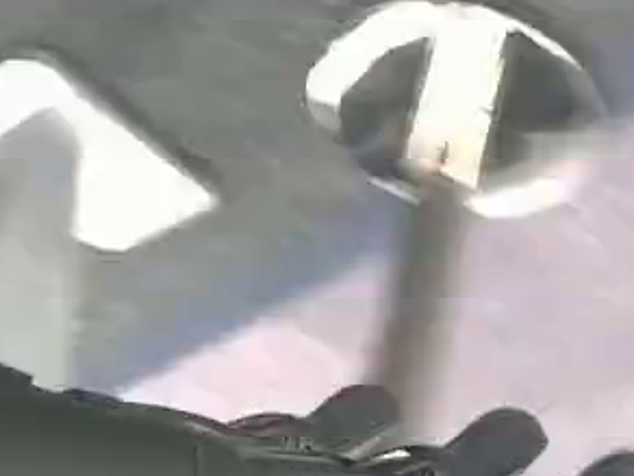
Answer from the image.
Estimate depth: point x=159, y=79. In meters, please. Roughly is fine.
Maybe 1.35 m.

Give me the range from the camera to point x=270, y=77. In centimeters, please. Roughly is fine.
Approximately 129 cm.

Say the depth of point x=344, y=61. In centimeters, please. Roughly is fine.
Maybe 122 cm.

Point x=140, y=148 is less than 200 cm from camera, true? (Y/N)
Y

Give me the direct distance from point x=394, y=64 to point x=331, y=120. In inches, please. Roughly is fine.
Around 6 in.

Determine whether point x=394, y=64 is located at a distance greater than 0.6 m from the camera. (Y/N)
Y

